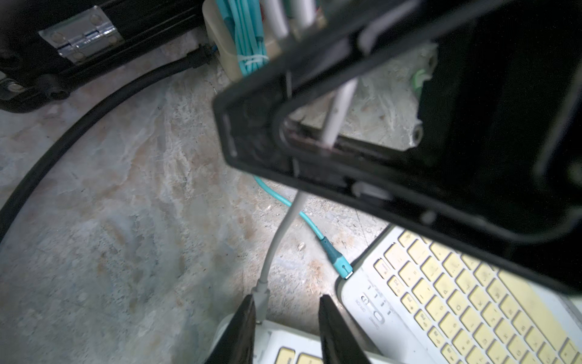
How far apart are the fingertips and the teal plug near [338, 264]? I need it in mm. Roughly is fine. Return JSON.
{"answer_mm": 72}

